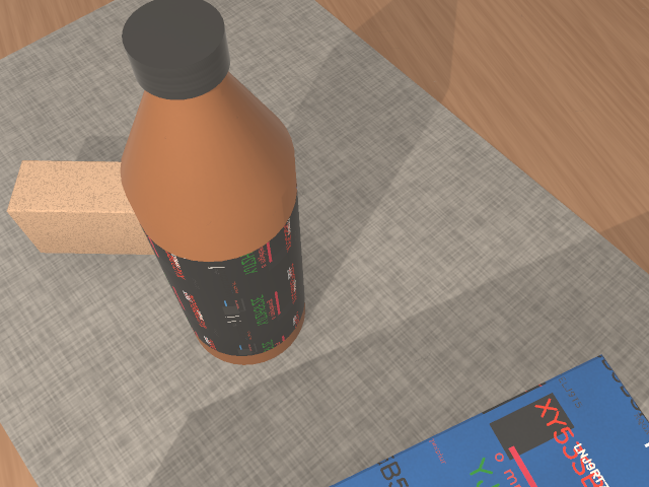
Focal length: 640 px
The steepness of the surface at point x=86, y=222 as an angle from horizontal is 90 degrees.
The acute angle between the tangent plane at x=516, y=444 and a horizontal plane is 0 degrees.
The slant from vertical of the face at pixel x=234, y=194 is 26 degrees.
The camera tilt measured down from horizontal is 61 degrees.
